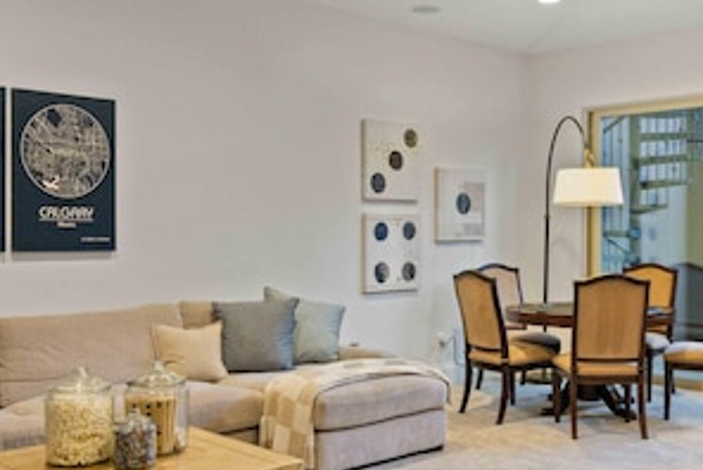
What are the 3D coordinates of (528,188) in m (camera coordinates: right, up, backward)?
(1.58, 0.41, -7.56)

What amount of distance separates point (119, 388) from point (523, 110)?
4.63 meters

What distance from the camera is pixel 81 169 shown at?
16.2 feet

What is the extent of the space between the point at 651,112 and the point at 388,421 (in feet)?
12.7

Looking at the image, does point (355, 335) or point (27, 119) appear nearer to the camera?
point (27, 119)

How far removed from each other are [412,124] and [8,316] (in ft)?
10.9

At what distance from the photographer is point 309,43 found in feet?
19.8

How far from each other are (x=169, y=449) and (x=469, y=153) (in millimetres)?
4580

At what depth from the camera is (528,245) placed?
24.8ft

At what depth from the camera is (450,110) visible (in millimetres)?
6963

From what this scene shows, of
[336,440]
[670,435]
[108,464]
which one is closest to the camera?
[108,464]

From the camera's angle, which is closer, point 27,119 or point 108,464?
point 108,464

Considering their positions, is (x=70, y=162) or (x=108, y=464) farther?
(x=70, y=162)

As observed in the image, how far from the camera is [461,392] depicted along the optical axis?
6338 millimetres

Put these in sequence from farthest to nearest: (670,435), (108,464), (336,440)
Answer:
(670,435) > (336,440) > (108,464)

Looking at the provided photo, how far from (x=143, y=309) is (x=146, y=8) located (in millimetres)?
1816

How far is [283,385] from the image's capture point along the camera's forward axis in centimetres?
441

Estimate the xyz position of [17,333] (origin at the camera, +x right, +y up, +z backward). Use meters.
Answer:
(-1.67, -0.50, -4.41)

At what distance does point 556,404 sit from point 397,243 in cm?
176

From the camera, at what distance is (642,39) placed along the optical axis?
6823 millimetres

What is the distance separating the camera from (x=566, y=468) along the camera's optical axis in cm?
437

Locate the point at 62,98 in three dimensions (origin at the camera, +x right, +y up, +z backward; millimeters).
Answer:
(-1605, 764, -4874)

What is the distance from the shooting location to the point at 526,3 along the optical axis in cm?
593
